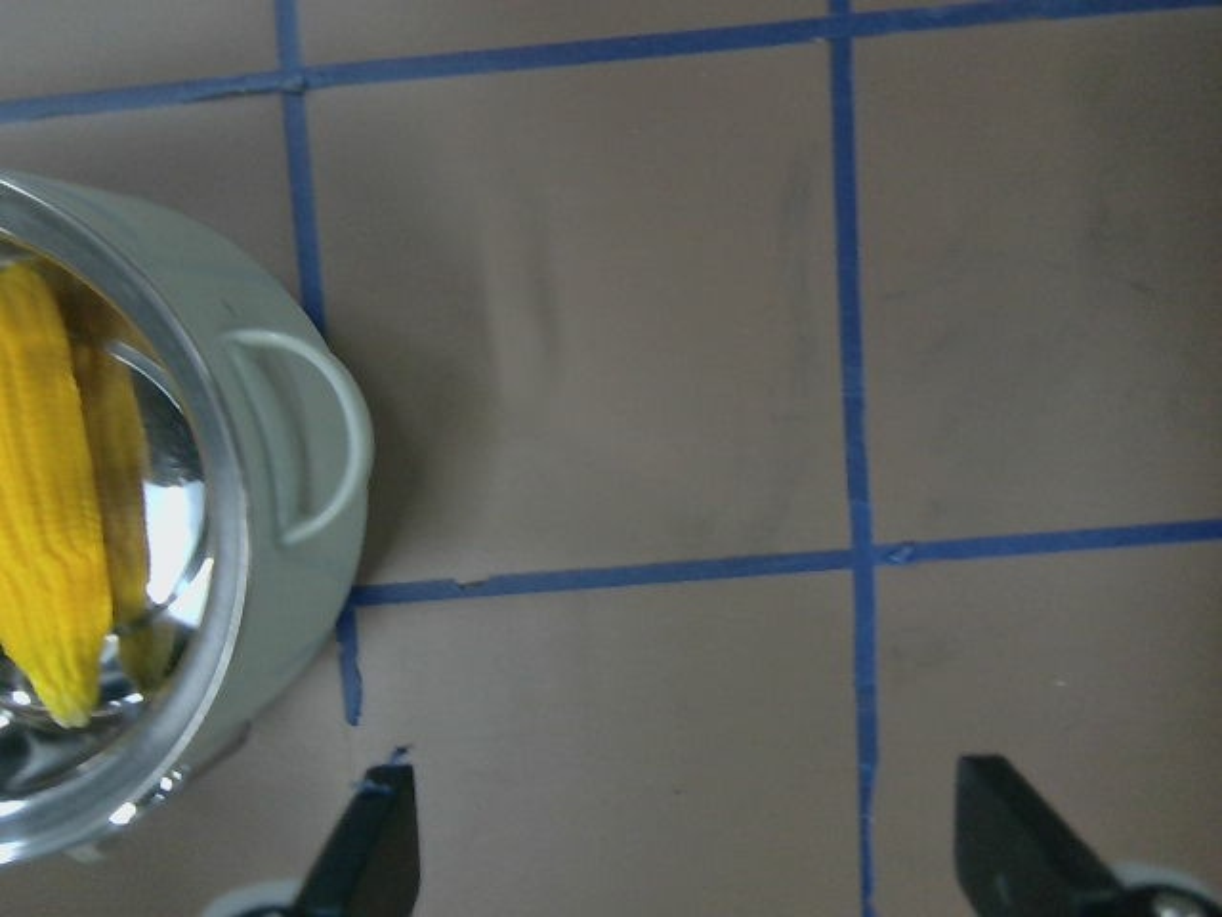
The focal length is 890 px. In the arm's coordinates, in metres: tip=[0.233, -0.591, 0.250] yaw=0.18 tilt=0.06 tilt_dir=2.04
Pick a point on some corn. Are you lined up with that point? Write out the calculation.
Corn: pixel (52, 549)
Spot straight below the gripper: (655, 558)
Gap right in the picture: about -0.223 m
Gap up in the picture: about 0.023 m
Picture right, in the arm's axes = (cos(yaw), sin(yaw)) = (cos(0.18), sin(0.18)) = (0.984, 0.179)
Picture up, in the arm's axes = (-sin(yaw), cos(yaw)) = (-0.179, 0.984)
Move = gap right * picture right + gap up * picture up = -0.223 * (0.984, 0.179) + 0.023 * (-0.179, 0.984) = (-0.224, -0.017) m
New position = tip + move = (0.233, -0.591) + (-0.224, -0.017) = (0.009, -0.608) m
Distance to move = sqrt((-0.224)^2 + (-0.017)^2) = 0.225 m
Lined up (within 0.02 m)? 0.225 >= 0.02, so no
